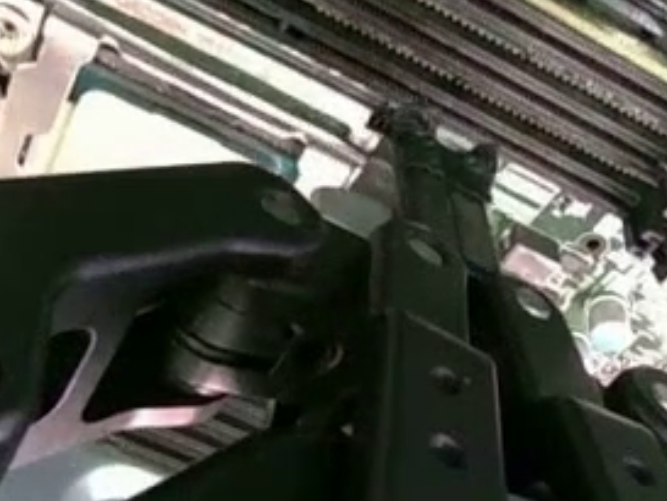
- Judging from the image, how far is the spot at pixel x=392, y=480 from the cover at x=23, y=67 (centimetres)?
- 12.0 centimeters
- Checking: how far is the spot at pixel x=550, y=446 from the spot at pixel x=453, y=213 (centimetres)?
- 5.2 centimeters
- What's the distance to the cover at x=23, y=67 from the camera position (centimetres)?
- 16.8 centimeters
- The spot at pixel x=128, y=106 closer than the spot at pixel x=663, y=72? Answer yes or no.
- No
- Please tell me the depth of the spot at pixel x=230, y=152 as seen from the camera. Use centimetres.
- 17.3 centimeters
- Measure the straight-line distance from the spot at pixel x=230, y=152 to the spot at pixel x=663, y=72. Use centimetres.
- 7.7 centimeters
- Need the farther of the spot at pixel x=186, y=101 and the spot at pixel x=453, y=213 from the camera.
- The spot at pixel x=186, y=101
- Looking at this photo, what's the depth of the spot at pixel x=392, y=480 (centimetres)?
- 7.5 centimeters
